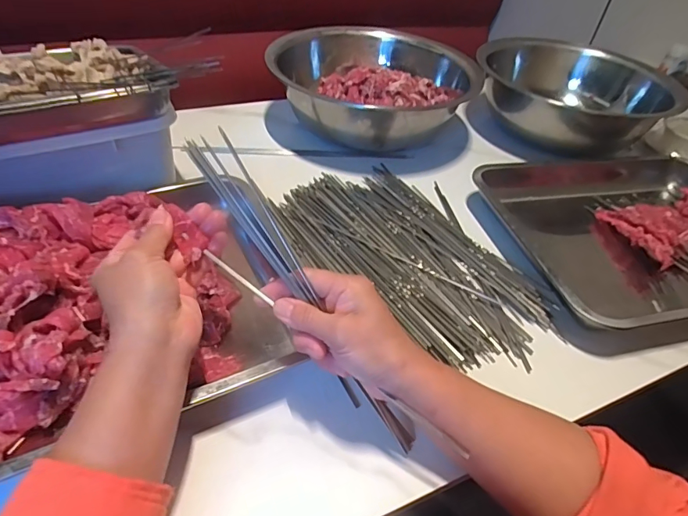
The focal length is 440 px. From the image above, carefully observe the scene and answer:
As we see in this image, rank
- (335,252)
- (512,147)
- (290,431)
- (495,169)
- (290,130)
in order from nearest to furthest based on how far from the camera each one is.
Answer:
1. (290,431)
2. (335,252)
3. (495,169)
4. (290,130)
5. (512,147)

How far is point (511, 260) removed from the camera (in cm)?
56.0

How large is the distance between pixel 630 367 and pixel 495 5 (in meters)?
1.582

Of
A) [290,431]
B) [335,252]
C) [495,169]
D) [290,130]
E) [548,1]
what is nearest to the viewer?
[290,431]

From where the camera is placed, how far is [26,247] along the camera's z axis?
1.431 feet

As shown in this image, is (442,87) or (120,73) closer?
(120,73)

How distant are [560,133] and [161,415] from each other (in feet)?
2.409

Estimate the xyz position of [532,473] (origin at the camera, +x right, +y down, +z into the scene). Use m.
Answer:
(0.132, 0.151, 0.312)

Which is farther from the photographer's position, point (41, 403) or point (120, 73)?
point (120, 73)

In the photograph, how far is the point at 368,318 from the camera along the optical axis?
31.7cm

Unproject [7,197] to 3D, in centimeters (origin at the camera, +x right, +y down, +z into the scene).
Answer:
(-36.1, -6.5, 47.7)

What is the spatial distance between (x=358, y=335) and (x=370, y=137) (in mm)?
439

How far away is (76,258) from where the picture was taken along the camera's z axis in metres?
0.425

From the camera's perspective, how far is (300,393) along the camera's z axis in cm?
39.4

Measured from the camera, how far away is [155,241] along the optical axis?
33.1 cm

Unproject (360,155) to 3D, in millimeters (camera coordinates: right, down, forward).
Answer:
(25, -162, 702)

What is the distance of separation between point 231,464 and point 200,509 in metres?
0.036

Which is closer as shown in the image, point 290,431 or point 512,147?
point 290,431

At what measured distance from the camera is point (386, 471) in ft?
1.168

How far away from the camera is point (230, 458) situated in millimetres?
350

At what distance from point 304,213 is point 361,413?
280mm

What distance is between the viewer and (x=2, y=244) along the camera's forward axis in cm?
43.0

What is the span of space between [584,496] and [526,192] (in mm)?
460
